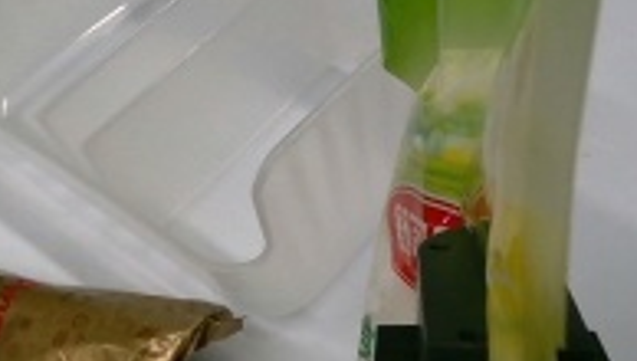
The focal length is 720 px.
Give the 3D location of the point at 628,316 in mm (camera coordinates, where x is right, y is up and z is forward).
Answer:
(113, -49, 245)

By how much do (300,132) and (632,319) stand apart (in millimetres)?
139

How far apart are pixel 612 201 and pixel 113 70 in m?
0.204

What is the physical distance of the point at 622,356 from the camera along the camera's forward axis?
0.237 metres

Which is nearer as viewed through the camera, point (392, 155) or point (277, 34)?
point (392, 155)

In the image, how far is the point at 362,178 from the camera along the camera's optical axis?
0.254 meters

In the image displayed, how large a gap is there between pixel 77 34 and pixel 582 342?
375 millimetres

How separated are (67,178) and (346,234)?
0.376 ft

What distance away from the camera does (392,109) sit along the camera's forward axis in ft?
0.808

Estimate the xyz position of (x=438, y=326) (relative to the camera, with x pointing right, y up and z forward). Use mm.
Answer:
(15, -18, 85)

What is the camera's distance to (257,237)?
306 millimetres

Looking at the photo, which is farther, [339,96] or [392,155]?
[392,155]

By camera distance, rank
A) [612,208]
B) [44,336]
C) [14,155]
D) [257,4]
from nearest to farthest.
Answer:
[44,336] < [612,208] < [257,4] < [14,155]

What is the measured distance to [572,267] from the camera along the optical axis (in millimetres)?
263

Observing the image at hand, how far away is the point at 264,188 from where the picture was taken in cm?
21.2

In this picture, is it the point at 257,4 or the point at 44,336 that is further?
the point at 257,4

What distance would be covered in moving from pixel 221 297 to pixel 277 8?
0.122 m

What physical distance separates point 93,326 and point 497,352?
0.199 m

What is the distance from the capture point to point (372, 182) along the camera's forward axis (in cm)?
26.2

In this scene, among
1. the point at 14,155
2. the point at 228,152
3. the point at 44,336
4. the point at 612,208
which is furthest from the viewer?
the point at 14,155

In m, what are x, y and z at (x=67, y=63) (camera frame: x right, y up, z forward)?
(-0.129, 0.060, 0.404)

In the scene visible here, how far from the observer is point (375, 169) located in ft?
0.850

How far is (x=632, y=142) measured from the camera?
293 millimetres
